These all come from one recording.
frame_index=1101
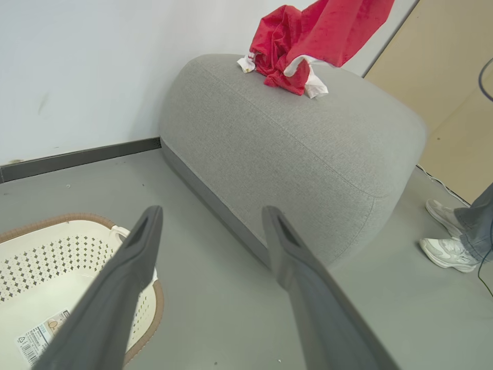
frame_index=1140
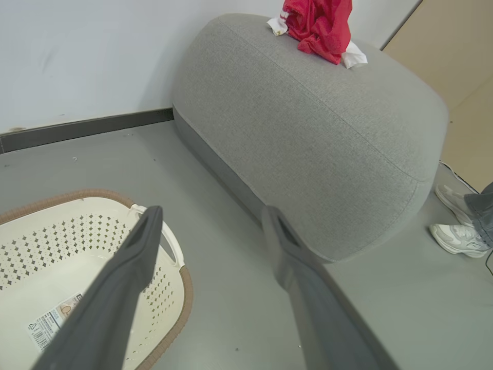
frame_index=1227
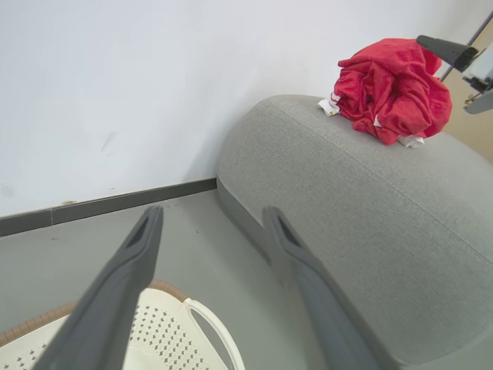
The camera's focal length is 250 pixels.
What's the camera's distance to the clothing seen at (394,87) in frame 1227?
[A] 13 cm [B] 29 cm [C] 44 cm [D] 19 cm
C
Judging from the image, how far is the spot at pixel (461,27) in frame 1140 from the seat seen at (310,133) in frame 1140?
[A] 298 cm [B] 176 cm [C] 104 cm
B
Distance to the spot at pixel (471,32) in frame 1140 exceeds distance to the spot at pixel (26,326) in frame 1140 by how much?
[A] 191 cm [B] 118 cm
B
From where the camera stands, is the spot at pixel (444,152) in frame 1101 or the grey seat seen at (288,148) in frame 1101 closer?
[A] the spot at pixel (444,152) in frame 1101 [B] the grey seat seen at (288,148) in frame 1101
B
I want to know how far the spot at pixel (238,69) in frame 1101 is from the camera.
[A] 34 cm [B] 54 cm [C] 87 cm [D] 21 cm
B
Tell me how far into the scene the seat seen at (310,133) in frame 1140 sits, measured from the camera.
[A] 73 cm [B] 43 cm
B
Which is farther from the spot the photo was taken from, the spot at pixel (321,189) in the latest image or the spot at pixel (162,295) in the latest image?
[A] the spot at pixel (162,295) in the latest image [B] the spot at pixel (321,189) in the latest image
B
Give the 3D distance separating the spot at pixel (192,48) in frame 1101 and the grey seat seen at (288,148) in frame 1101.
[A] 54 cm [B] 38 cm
B
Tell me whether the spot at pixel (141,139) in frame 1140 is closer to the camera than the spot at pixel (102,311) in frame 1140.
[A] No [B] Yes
A
